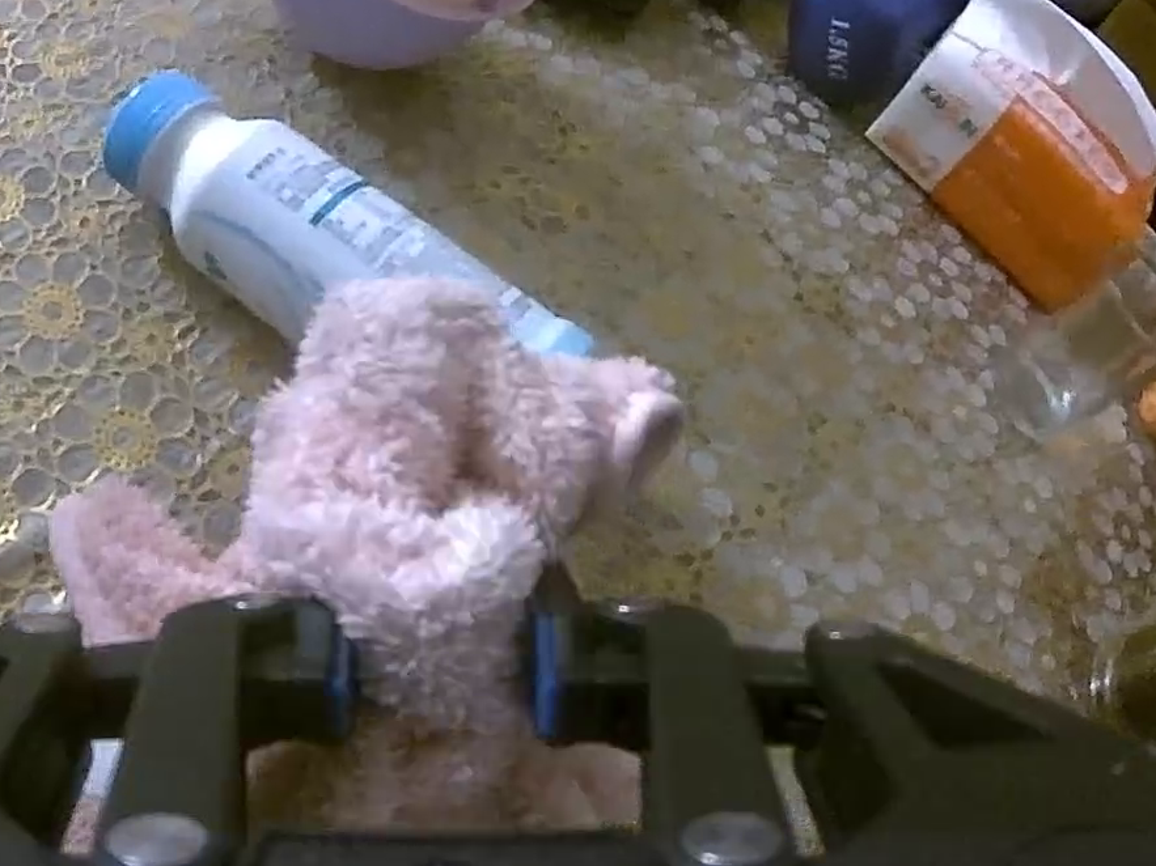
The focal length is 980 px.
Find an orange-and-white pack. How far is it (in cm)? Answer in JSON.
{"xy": [1034, 148], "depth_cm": 36.4}
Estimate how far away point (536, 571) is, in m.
0.12
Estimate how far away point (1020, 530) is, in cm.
33.6
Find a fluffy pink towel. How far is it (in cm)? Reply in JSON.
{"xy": [445, 436], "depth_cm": 12.9}
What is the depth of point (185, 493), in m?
0.26
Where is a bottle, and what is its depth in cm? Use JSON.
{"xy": [314, 226], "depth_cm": 25.9}
